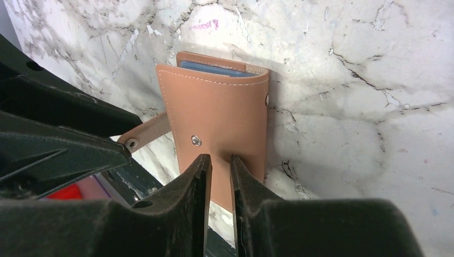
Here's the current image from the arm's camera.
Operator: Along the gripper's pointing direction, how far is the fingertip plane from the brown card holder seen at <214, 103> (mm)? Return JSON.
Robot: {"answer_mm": 16}
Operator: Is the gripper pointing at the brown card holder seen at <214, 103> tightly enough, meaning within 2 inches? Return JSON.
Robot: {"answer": true}
